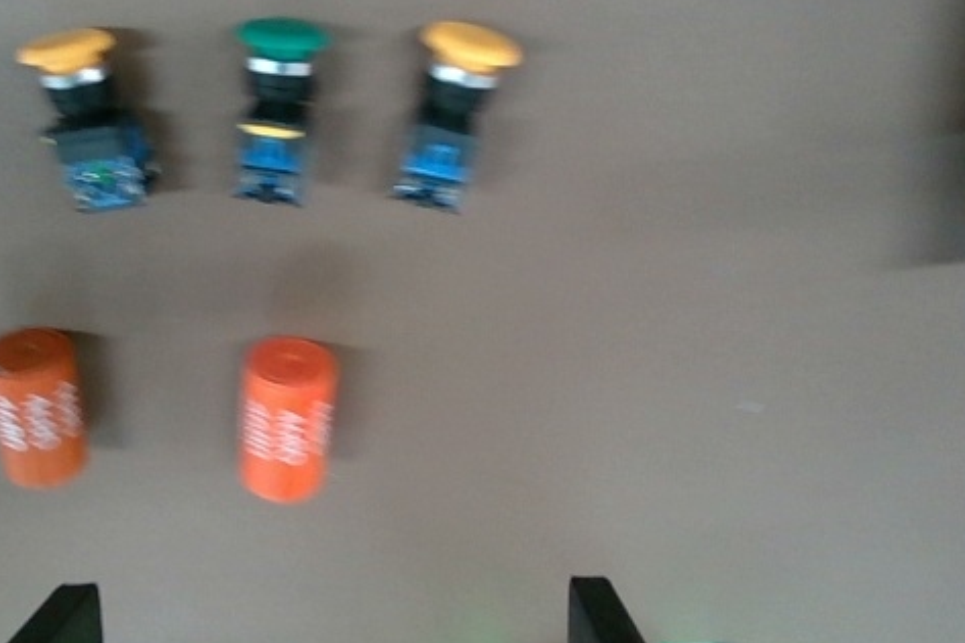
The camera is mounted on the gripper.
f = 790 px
If something is placed just left of the green-capped button located at (282, 39) in the picture, is it on the side of the green-capped button located at (282, 39) that faces the orange cylinder located at (27, 366)? Yes.
Would you need to subtract from the orange cylinder located at (27, 366)'s x-coordinate to reach the centre's x? No.
Which way should the camera turn, left or right, for the green-capped button located at (282, 39) to still be visible after whatever is at the centre of the current view has left the frame? Left.
